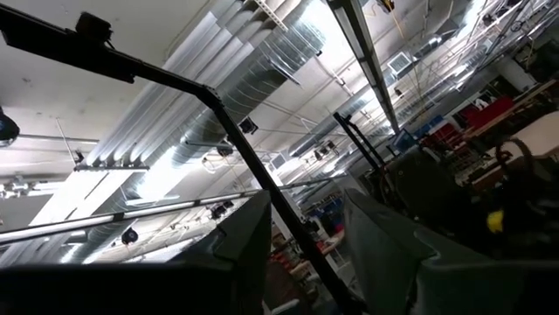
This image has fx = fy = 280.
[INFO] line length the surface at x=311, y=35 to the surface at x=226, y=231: 10.0 ft
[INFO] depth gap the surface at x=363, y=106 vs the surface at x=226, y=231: 17.5 ft
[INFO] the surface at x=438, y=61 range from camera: 17.6 ft
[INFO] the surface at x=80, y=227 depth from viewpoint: 8.4 ft
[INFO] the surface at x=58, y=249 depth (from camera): 10.9 ft
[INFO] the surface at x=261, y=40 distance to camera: 8.0 ft
